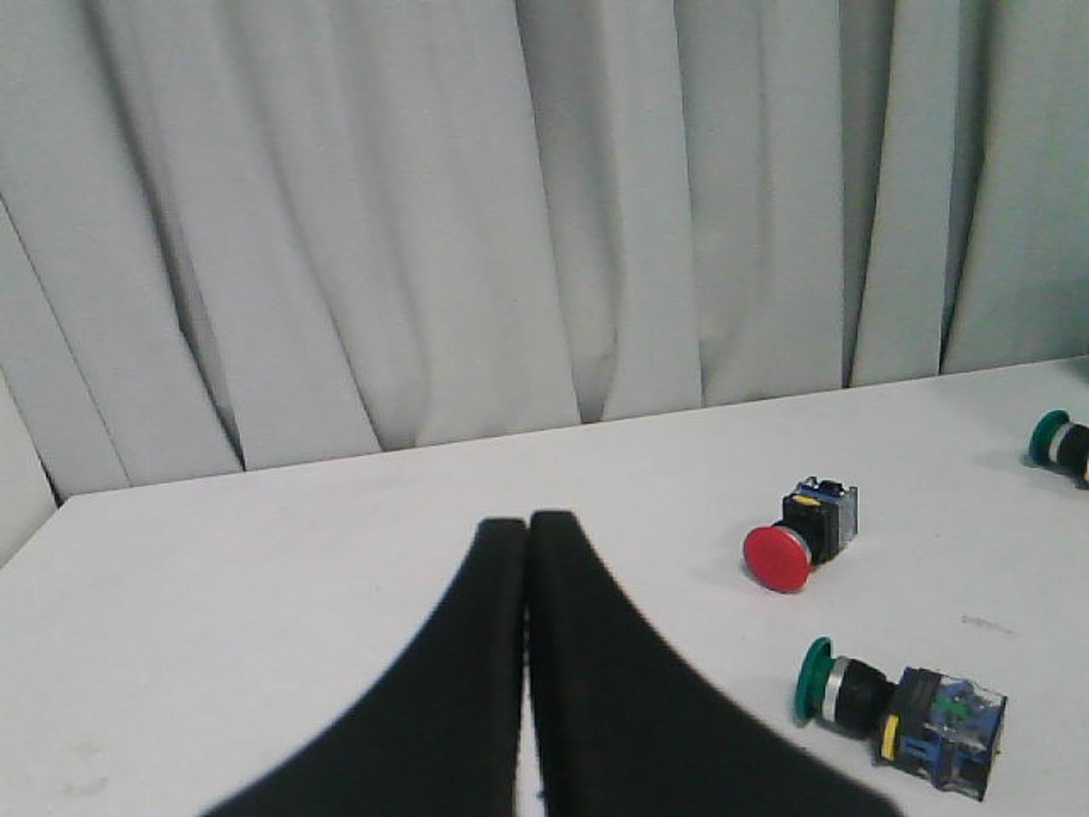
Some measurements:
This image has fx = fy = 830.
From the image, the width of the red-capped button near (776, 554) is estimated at 4 cm.
